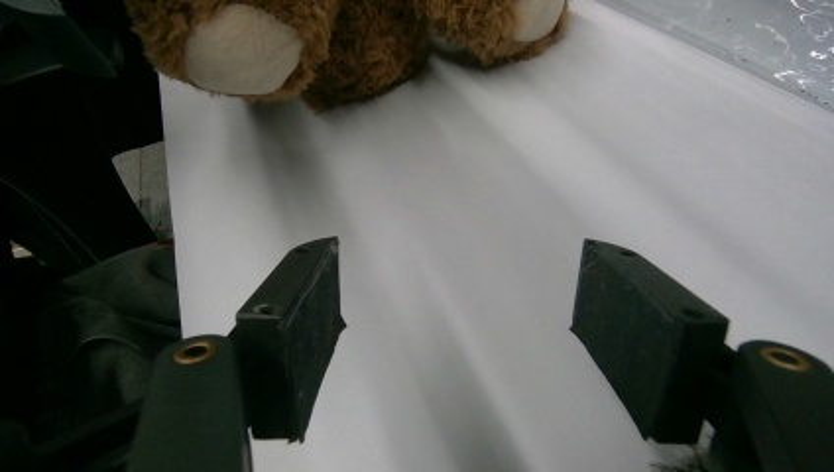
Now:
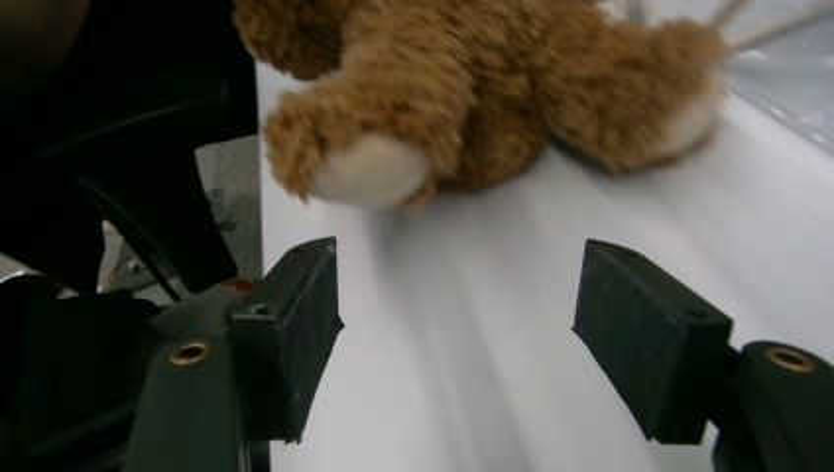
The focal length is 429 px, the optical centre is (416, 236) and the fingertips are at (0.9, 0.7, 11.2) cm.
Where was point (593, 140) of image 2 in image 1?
[455, 25]
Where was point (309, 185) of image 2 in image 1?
[180, 57]
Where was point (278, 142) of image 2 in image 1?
[143, 14]
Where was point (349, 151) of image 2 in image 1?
[214, 19]
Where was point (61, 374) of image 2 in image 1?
out of view
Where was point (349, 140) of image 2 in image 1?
[212, 7]
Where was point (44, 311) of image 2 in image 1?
out of view
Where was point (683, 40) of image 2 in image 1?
out of view
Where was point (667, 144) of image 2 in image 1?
[523, 27]
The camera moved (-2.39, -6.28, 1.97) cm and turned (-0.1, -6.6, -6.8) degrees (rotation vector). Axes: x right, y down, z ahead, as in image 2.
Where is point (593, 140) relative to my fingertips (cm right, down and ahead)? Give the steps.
In image 1: (455, 25)
Lens distortion: small
Corrected for the turn = (455, 25) rotated by (0.1, 6.6, 6.8) degrees = (531, 29)
Parallax in y = 29 - 140 = -111 px
Pixels from centre = 29 - 236 = -207 px
Depth = (focal length × move down - pixels from centre × move ahead) / parallax = (429 × (-6.28) - (-207) × 1.97) / (-111) = (-2694.12 - (-407.79)) / (-111) = -2286.33 / (-111) = 20.6 cm
Right of the camera = (x - centre x) × depth / focal length = (593 - 416) × 20.6 / 429 = 8.5 cm
Down from the camera = (y - centre y) × depth / focal length = (140 - 236) × 20.6 / 429 = -4.6 cm
Offset = (right, down, depth) - fingertips = (8.5, -4.6, 20.6) - (0.9, 0.7, 11.2) = (7.6, -5.3, 9.4) cm
Would the fingertips close on that exact spot? no
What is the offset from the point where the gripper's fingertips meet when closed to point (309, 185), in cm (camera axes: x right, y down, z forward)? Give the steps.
In image 1: (180, 57)
Lens distortion: small
Corrected for the turn = (180, 57) rotated by (0.1, 6.6, 6.8) degrees = (262, 43)
Parallax in y = 43 - 185 = -142 px
Pixels from centre = 43 - 236 = -193 px
Depth = (focal length × move down - pixels from centre × move ahead) / parallax = (429 × (-6.28) - (-193) × 1.97) / (-142) = (-2694.12 - (-380.21)) / (-142) = -2313.91 / (-142) = 16.3 cm
Right of the camera = (x - centre x) × depth / focal length = (309 - 416) × 16.3 / 429 = -4.1 cm
Down from the camera = (y - centre y) × depth / focal length = (185 - 236) × 16.3 / 429 = -1.9 cm
Offset = (right, down, depth) - fingertips = (-4.1, -1.9, 16.3) - (0.9, 0.7, 11.2) = (-5.0, -2.6, 5.1) cm
Would the fingertips close on that exact spot? no
